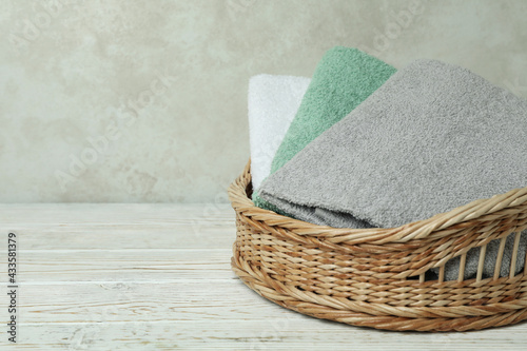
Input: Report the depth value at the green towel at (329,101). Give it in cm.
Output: 94.8 centimetres
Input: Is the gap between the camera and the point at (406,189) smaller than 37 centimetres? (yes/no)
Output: No
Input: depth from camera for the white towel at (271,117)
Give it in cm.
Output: 98.5 centimetres
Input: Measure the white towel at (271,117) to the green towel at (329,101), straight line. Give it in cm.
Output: 7.8 centimetres
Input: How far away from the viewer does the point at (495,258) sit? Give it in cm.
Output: 80.2 centimetres
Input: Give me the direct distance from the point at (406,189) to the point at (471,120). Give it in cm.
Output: 12.2 centimetres
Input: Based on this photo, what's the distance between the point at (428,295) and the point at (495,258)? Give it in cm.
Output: 7.7 centimetres
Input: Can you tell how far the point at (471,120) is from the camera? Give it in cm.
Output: 87.0 centimetres
